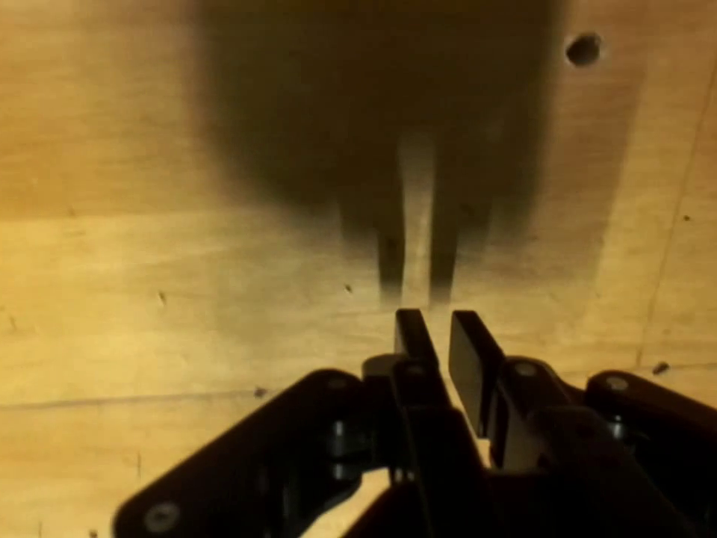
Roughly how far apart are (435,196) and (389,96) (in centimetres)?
3.5

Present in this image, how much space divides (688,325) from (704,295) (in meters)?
0.013

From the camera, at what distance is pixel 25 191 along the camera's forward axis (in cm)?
16.6

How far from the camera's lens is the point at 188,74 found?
0.500 feet

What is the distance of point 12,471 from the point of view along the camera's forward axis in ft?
0.743

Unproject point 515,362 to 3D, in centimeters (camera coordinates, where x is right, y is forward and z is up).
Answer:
(3.7, 13.1, -2.2)

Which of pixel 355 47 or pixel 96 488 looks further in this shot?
pixel 96 488

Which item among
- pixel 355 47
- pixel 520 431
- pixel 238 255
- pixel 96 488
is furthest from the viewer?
pixel 96 488

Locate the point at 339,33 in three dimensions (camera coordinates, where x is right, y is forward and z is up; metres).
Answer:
(-0.005, 0.150, 0.064)

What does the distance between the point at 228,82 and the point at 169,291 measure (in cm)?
7.5

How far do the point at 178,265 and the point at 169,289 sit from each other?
10 mm

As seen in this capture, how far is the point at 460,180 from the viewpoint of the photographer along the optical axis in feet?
0.570

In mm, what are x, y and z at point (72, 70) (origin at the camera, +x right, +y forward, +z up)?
(-79, 150, 55)

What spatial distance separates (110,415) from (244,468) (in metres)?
0.147

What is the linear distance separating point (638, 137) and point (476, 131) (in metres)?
0.050

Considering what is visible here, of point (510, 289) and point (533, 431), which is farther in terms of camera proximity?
point (510, 289)

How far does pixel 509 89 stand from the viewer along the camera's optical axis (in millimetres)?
160

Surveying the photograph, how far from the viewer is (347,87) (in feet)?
0.516

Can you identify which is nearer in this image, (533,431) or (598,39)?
(533,431)

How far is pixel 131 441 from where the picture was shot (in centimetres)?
22.2

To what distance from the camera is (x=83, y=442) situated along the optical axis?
0.221 m

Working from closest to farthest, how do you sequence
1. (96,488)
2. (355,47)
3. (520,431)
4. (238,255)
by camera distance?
(520,431), (355,47), (238,255), (96,488)

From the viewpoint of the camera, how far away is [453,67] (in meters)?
0.156
